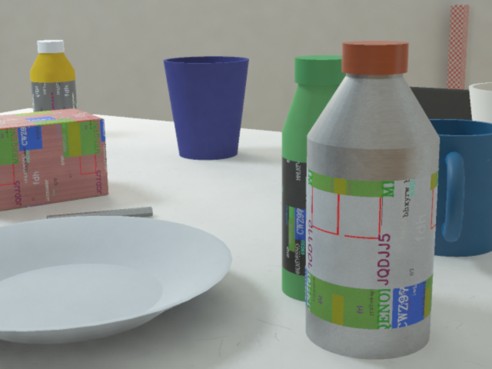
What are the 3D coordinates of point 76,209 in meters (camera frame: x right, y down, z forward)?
(-0.134, 0.020, 0.609)

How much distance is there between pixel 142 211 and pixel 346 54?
0.916 ft

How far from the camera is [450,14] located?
11.497ft

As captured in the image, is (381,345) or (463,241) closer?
(381,345)

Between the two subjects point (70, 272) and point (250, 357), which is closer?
point (250, 357)

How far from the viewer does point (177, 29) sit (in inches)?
128.53

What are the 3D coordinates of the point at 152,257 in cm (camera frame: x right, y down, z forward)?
(-5.7, 4.4, 46.9)

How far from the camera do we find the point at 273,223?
1.860 feet

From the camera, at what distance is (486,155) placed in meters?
0.478

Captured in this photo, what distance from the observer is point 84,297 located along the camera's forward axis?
1.382 ft

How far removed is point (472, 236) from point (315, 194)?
17.7cm

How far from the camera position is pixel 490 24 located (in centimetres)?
361.6

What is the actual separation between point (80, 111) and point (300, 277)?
0.328 metres

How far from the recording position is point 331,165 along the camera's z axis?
34.2cm

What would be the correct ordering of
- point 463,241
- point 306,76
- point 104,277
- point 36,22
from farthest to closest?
point 36,22, point 463,241, point 104,277, point 306,76

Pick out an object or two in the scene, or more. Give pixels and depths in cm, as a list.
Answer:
- bottle [52, 78]: 88.8 cm

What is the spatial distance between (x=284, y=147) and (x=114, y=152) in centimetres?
44.5

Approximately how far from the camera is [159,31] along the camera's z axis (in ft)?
10.659
